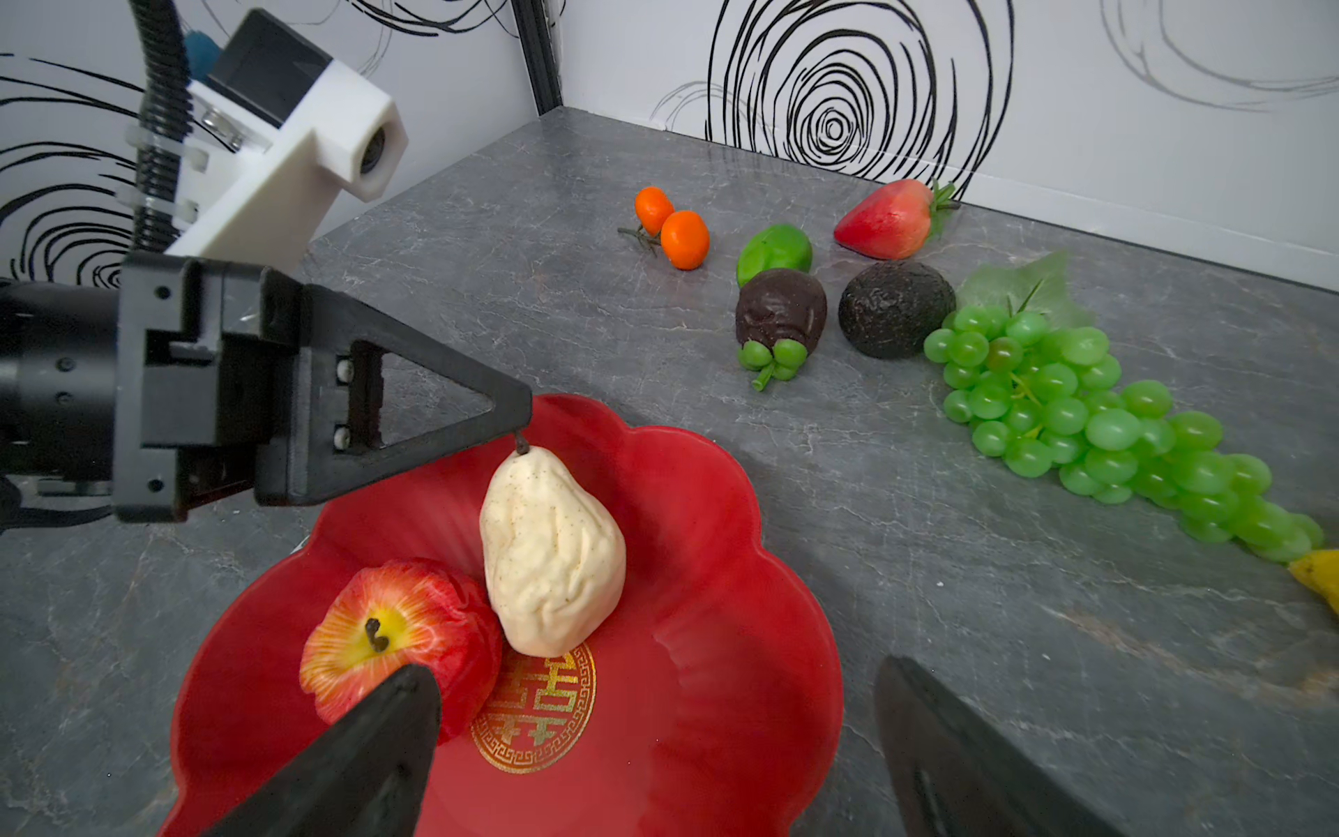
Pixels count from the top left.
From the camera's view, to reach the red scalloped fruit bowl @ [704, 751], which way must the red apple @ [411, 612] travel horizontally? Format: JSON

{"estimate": "right"}

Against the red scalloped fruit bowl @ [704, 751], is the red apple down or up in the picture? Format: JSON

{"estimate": "up"}

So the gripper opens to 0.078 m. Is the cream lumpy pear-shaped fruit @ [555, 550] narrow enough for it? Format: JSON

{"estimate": true}

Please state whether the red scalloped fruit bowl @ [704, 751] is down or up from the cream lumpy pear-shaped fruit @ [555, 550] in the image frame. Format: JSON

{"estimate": "down"}

